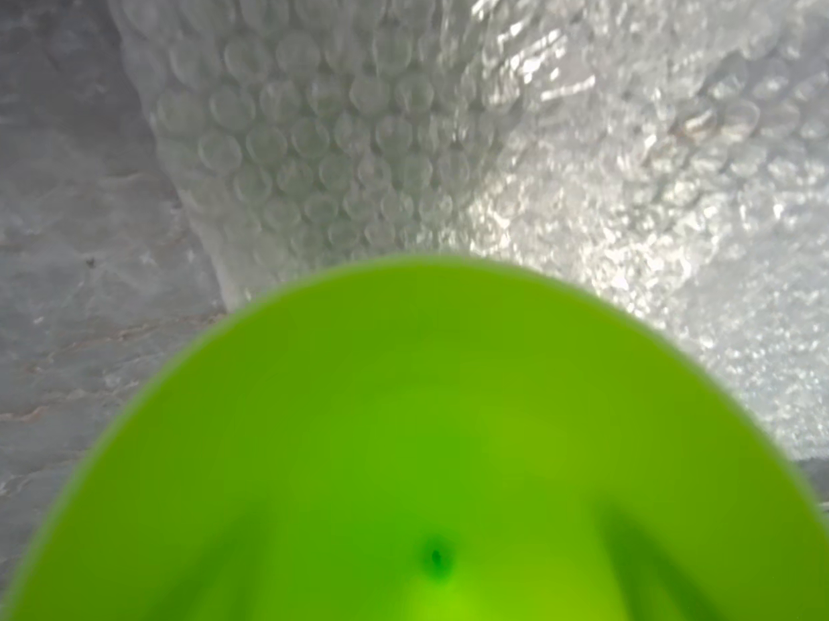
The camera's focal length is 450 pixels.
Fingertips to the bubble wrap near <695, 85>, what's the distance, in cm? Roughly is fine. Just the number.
12

